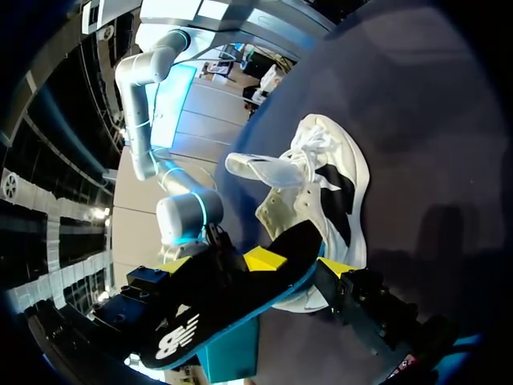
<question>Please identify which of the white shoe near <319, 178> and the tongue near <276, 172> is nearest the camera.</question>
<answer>The tongue.</answer>
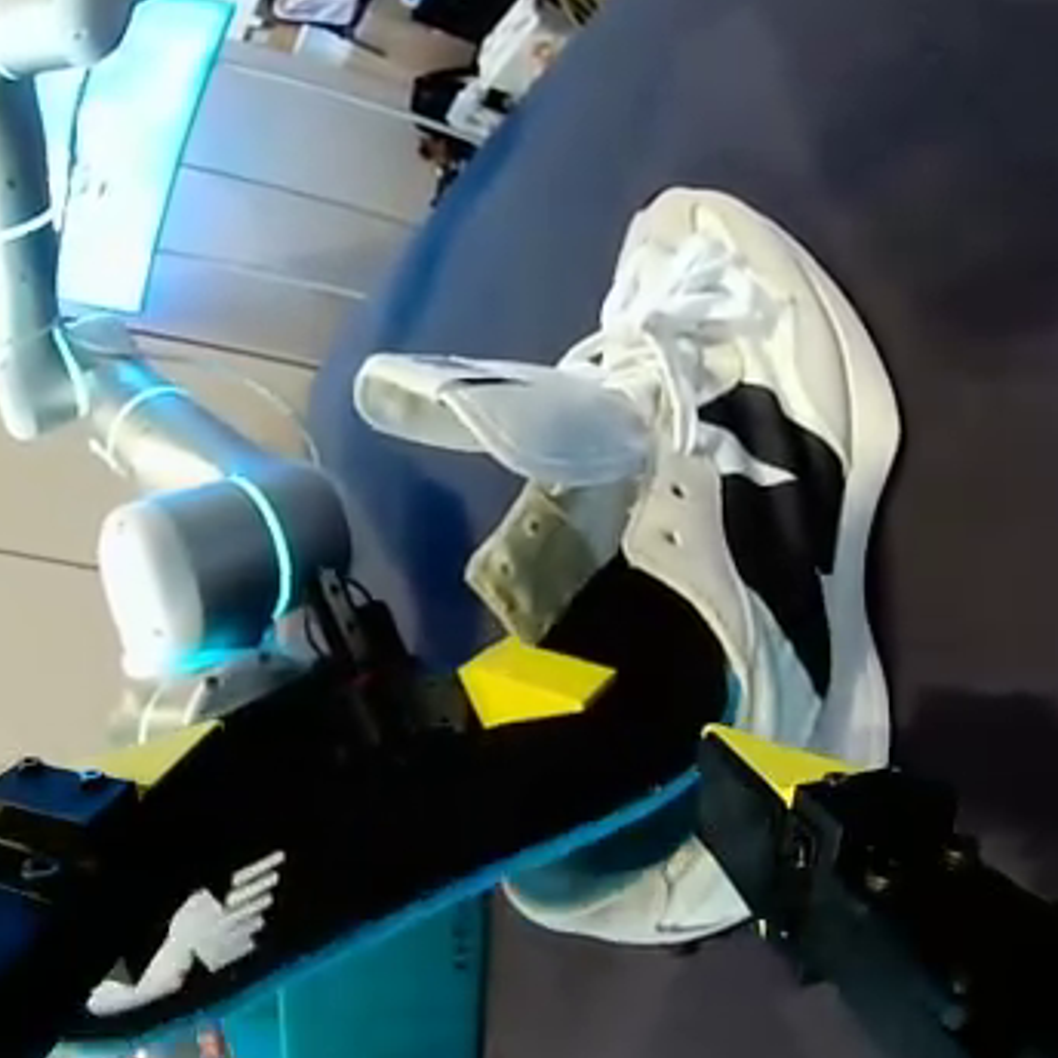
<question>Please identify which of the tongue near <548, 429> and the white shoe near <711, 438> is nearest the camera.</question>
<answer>The tongue.</answer>
